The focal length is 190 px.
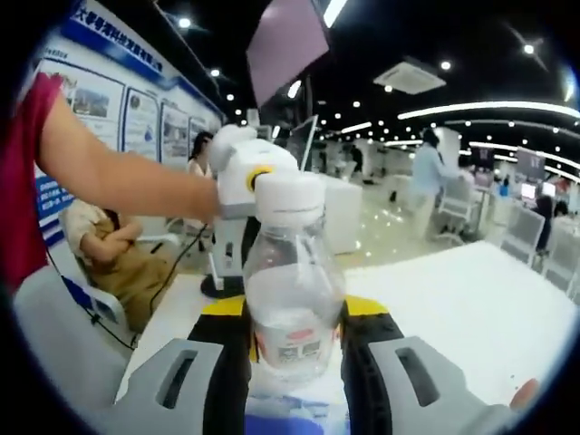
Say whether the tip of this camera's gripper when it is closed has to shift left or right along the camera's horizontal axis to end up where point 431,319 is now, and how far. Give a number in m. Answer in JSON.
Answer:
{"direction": "right", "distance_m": 0.258}

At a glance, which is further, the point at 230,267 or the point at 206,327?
the point at 230,267

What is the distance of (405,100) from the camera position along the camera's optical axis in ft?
10.838

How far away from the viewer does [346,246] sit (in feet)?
6.641

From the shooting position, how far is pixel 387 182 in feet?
14.326

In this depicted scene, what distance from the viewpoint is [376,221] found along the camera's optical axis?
10.924 ft

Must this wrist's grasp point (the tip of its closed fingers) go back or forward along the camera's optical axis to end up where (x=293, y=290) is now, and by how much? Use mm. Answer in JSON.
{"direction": "back", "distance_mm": 51}

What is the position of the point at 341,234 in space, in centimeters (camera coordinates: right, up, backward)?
(48.9, -21.2, -195.7)

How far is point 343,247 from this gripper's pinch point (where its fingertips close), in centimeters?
199.5

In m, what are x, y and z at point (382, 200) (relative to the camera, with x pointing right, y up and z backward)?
(2.225, 0.330, -4.467)

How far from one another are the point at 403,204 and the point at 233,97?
4.776 metres

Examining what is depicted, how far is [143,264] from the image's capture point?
62.0 centimetres

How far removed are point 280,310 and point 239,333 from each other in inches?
0.85

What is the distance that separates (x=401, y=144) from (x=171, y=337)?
210.84 inches

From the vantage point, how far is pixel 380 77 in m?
2.283

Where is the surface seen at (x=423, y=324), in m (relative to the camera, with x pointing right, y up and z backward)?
(0.242, -0.208, -0.254)

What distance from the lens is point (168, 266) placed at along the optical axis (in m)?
0.734

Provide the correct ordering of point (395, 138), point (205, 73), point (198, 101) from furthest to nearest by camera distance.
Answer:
1. point (395, 138)
2. point (198, 101)
3. point (205, 73)

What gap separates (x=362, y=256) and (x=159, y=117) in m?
3.083

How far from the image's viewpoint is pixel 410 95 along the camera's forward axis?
3035 mm

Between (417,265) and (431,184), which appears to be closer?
(417,265)

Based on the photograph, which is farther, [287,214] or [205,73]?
[205,73]

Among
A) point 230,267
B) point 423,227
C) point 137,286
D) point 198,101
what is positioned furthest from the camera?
point 198,101

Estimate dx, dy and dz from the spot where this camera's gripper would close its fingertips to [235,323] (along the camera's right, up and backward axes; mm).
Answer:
(-39, 4, 50)

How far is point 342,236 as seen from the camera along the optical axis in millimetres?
1970

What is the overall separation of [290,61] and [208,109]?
13.843ft

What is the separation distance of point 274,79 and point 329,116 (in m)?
4.702
